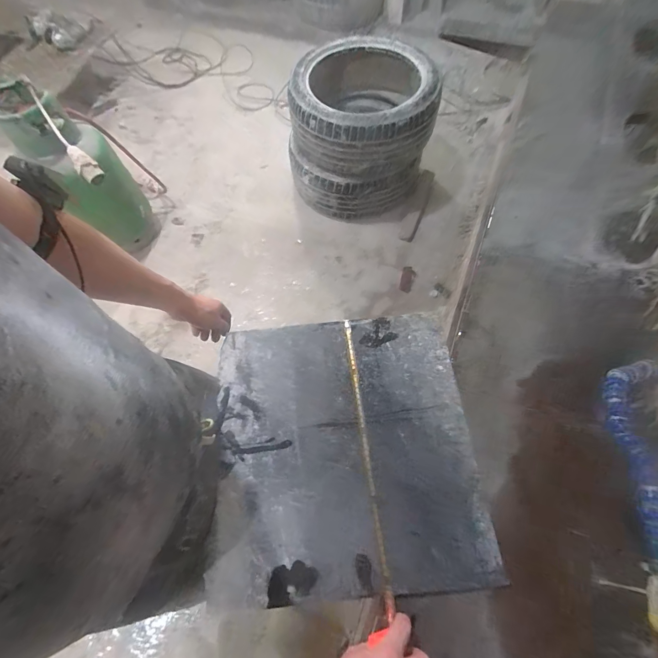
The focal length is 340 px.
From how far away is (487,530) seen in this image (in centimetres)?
47.7

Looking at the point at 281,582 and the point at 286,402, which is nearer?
the point at 281,582

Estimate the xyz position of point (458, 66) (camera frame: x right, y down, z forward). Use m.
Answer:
(0.840, -1.709, 2.191)

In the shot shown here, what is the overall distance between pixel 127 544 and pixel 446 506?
16.27 inches

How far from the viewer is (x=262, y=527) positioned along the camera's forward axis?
492mm

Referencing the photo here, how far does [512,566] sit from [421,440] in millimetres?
193

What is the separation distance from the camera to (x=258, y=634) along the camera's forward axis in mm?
1035

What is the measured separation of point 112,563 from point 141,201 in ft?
5.439

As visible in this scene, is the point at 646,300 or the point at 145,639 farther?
the point at 145,639

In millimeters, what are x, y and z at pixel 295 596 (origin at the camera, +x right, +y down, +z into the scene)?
(-45, 362, 455)

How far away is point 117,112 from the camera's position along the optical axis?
216.8 centimetres

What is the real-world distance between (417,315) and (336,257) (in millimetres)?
1102

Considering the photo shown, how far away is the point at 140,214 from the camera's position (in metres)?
1.533

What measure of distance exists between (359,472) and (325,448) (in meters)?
0.063

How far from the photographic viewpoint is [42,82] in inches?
73.76

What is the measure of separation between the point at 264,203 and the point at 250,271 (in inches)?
18.03

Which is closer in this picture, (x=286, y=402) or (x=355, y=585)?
(x=355, y=585)

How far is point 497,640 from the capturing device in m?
0.437

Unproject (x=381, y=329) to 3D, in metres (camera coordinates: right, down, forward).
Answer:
(0.096, 0.001, 0.615)

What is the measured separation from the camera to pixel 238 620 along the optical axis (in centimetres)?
105.6

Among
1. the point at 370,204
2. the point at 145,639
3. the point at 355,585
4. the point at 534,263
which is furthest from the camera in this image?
the point at 370,204

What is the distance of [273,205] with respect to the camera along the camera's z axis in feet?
5.978

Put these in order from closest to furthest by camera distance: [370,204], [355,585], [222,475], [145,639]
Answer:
[355,585] < [222,475] < [145,639] < [370,204]
